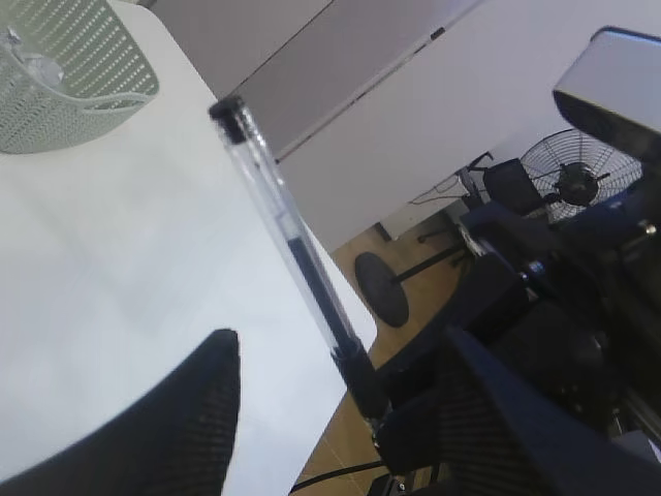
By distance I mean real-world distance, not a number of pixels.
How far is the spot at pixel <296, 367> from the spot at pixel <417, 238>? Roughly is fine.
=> 297 cm.
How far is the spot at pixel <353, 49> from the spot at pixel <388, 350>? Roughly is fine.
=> 128 cm.
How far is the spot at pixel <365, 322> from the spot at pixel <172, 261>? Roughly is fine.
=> 33 cm.
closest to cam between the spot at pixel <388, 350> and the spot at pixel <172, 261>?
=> The spot at pixel <172, 261>.
